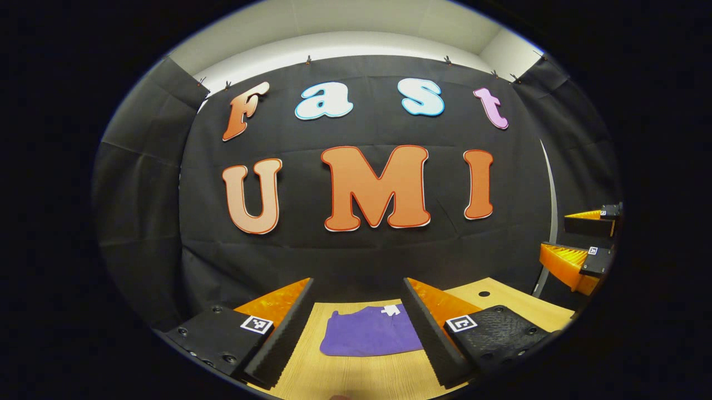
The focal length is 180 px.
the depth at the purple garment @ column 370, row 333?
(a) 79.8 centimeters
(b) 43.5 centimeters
(b)
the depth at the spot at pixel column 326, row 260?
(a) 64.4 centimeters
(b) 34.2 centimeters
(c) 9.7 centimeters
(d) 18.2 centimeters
(a)
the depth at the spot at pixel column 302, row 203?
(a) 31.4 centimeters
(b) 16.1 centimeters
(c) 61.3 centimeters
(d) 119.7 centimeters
(c)
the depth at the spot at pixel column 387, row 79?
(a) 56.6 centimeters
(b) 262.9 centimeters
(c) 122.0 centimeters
(a)
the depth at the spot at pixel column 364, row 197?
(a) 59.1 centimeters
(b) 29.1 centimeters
(a)
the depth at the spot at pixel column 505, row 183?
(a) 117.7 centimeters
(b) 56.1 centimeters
(b)
